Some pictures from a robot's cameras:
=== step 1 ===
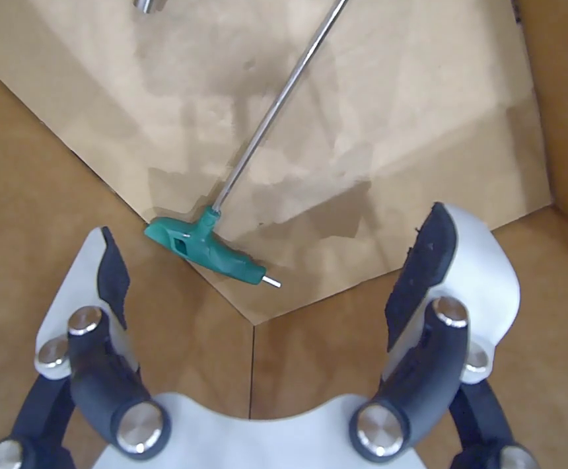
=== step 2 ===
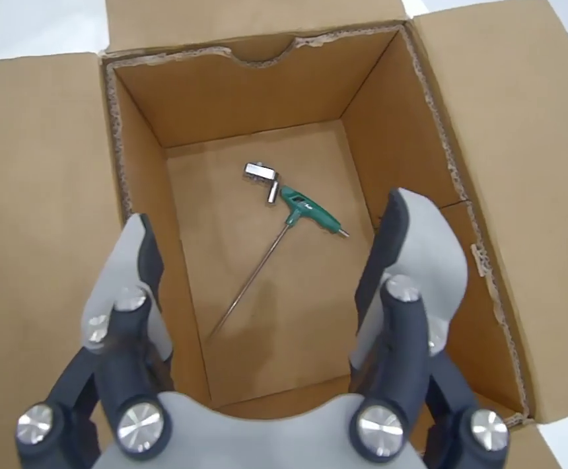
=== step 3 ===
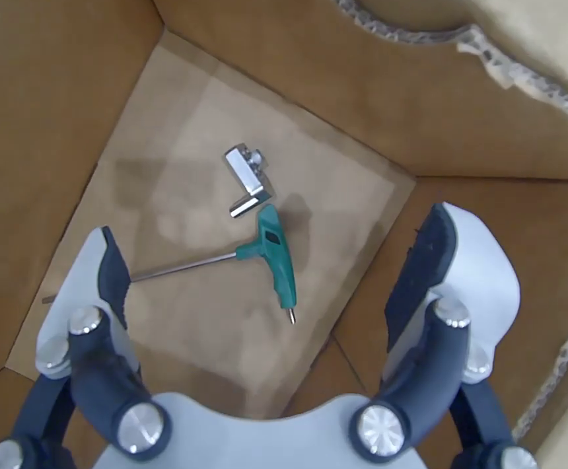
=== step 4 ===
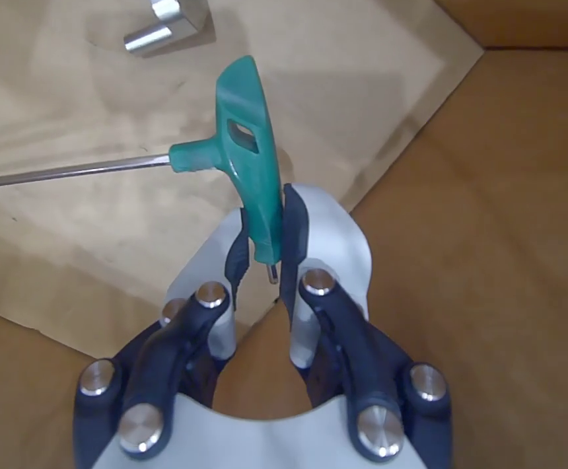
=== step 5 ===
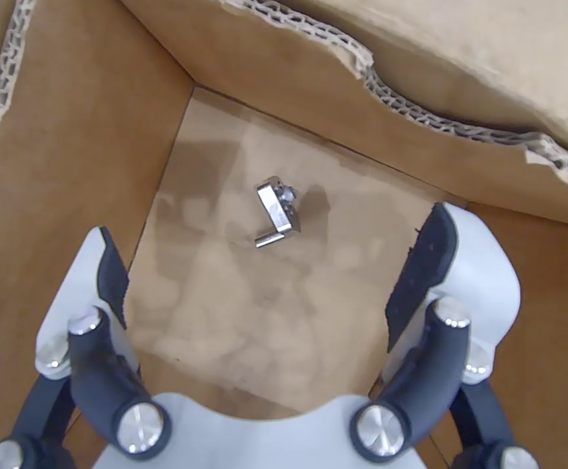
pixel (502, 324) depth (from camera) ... 77 millimeters
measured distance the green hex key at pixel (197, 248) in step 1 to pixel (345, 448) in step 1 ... 147 millimeters
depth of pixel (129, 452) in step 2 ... 55 millimeters
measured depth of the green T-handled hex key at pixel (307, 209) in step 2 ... 348 millimeters
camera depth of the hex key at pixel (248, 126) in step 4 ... 103 millimeters
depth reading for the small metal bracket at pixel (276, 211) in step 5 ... 212 millimeters
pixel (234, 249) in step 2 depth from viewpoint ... 347 millimeters
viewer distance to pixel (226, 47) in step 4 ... 129 millimeters
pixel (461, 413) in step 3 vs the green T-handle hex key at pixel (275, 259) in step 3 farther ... the green T-handle hex key at pixel (275, 259) in step 3
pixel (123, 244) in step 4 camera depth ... 177 millimeters
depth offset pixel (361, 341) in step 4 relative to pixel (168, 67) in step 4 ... -58 millimeters
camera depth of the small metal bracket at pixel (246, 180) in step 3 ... 217 millimeters
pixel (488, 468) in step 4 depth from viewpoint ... 77 millimeters
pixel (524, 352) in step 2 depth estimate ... 211 millimeters
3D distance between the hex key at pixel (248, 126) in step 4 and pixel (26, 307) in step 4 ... 200 millimeters
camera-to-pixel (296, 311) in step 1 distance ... 246 millimeters
